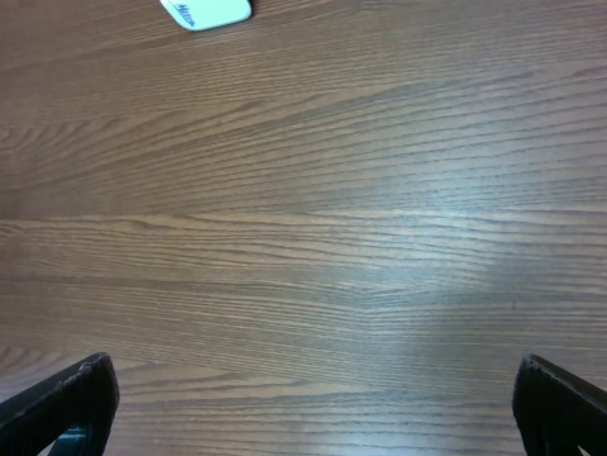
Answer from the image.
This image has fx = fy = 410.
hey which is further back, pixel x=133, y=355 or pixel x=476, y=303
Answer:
Pixel x=133, y=355
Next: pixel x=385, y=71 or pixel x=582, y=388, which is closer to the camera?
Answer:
Pixel x=582, y=388
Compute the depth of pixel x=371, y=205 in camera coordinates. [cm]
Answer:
39.1cm
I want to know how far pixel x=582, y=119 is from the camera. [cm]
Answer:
33.8cm
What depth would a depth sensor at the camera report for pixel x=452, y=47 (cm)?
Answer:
37.8cm
